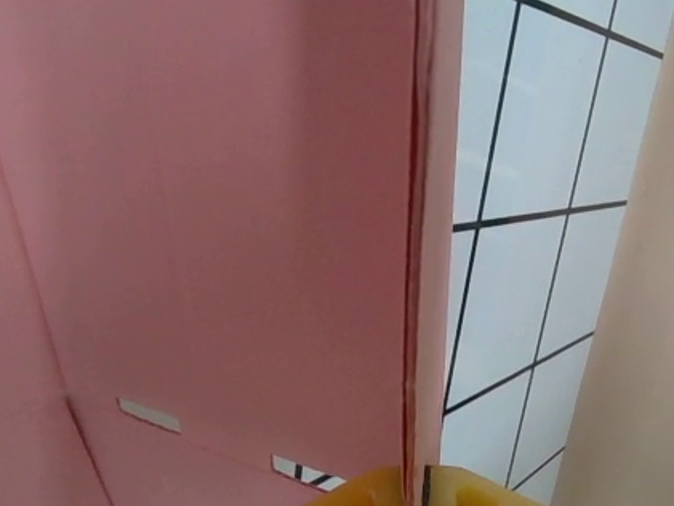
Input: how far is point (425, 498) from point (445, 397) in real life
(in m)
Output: Roughly 0.248 metres.
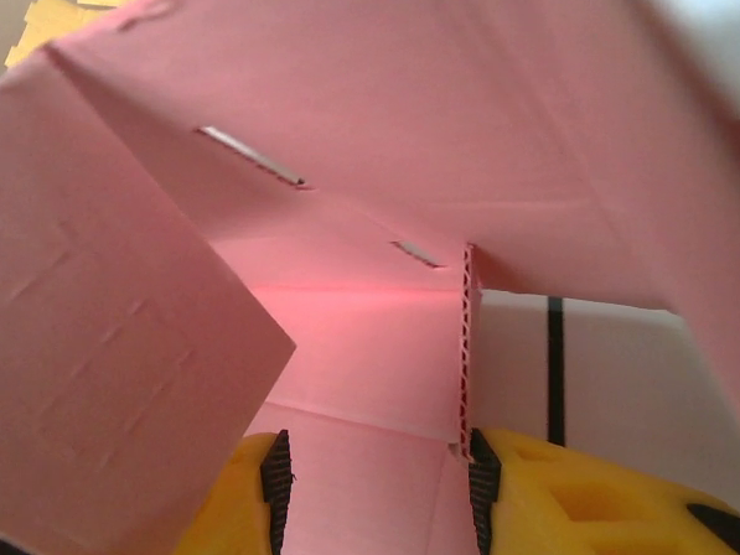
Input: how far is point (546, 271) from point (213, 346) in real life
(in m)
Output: Roughly 0.074 metres.
